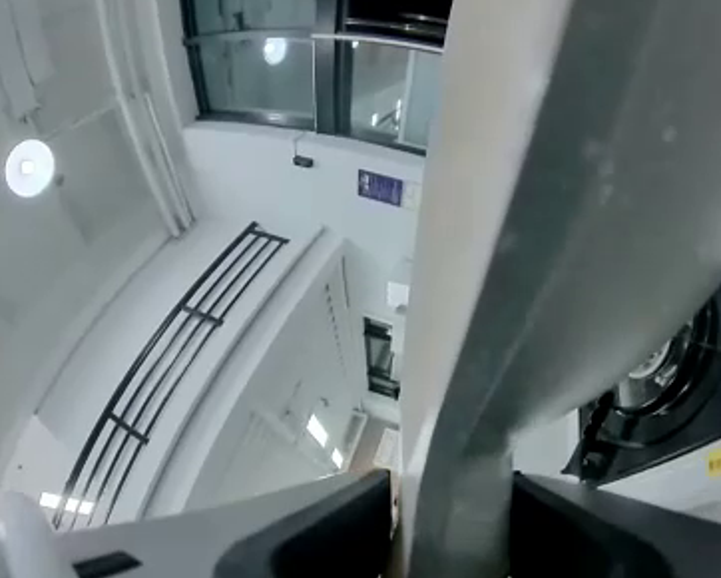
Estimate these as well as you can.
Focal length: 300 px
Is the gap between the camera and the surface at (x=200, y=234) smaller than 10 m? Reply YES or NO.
YES
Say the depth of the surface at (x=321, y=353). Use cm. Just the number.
444.5
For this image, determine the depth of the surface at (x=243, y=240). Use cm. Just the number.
375.9
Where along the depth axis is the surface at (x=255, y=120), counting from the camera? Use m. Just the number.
3.148
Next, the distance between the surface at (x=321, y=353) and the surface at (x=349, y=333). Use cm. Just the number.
57.4
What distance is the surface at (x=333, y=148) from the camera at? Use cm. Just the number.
274.1
